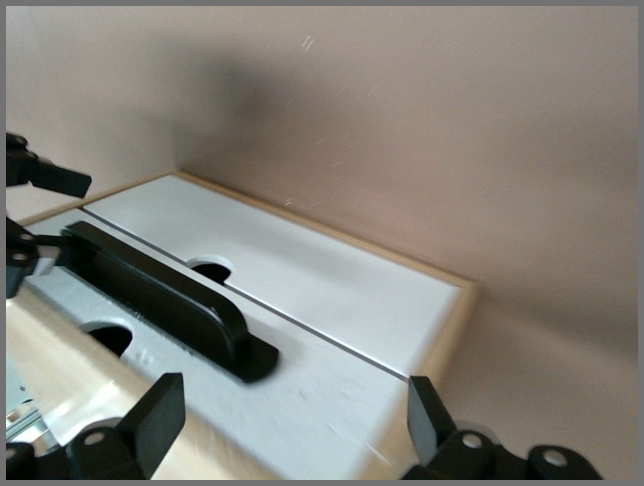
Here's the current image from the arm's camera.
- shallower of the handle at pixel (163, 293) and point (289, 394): Point (289, 394).
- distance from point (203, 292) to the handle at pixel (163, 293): 1 inch.
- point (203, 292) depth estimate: 8 inches.
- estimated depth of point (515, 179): 9 inches.
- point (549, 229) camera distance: 9 inches.
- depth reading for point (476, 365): 12 inches.
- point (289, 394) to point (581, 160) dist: 8 inches.
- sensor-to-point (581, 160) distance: 8 inches.
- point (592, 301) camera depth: 10 inches.
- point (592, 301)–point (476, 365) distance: 4 inches.
